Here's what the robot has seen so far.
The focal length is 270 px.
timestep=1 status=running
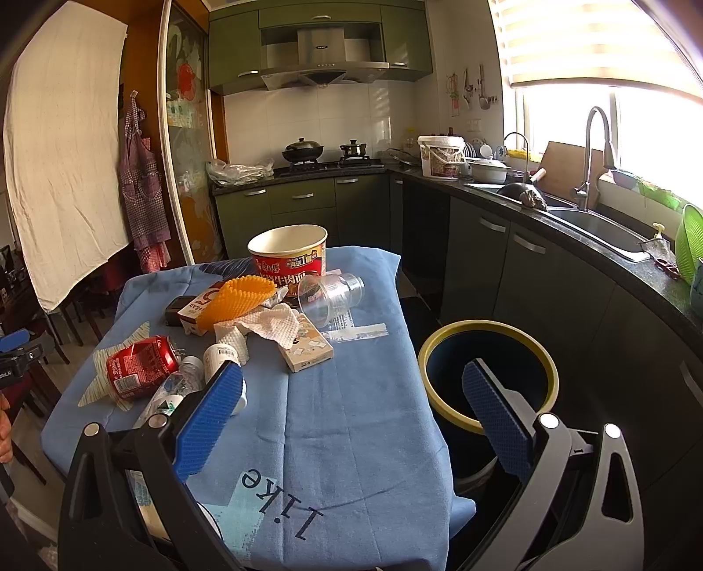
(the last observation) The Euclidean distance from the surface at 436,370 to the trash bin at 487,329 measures 0.12 m.
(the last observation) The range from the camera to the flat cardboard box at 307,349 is 0.33 m.
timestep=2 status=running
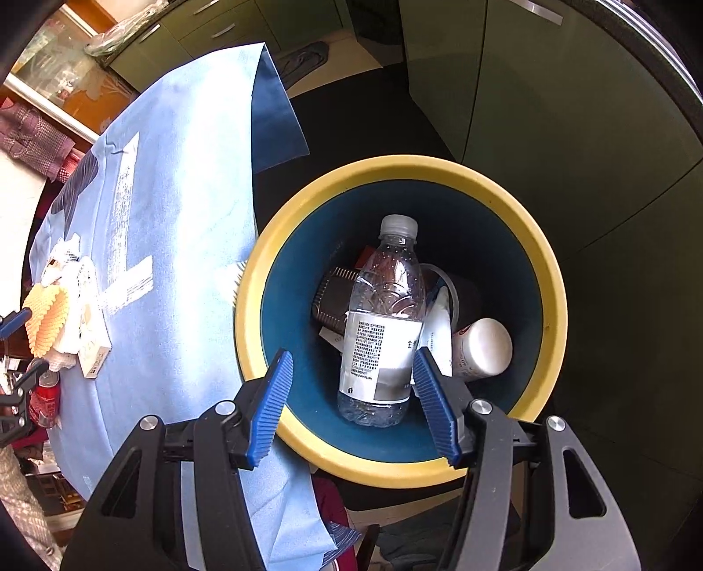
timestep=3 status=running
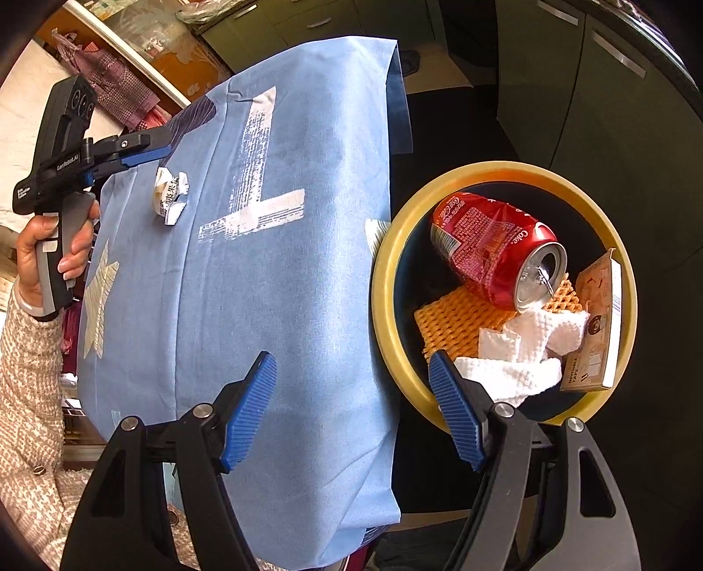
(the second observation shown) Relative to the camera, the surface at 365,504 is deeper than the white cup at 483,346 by 0.53 m.
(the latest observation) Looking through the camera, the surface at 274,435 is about 0.15 m away.
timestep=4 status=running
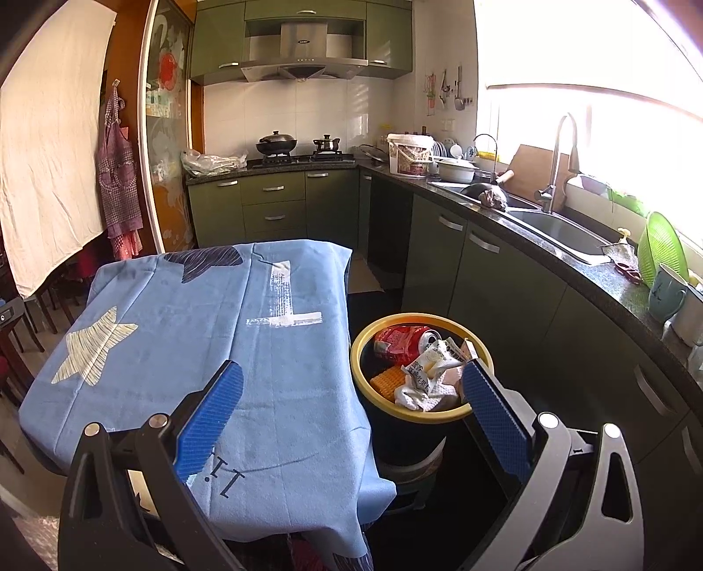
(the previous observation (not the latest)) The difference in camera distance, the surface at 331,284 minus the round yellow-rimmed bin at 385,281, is -0.03 m.
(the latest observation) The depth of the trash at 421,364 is 0.34 m.
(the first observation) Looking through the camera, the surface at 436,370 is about 0.45 m away.
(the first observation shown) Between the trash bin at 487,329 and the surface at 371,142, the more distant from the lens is the surface at 371,142.
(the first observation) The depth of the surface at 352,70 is 1.50 m.
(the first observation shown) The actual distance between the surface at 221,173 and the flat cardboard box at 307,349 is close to 1.75 m.
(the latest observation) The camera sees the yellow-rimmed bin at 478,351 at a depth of 0.41 m.
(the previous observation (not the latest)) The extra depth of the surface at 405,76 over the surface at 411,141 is 0.68 m.
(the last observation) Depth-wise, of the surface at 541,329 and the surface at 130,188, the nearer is the surface at 541,329.
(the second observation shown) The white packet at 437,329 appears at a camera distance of 0.20 m.
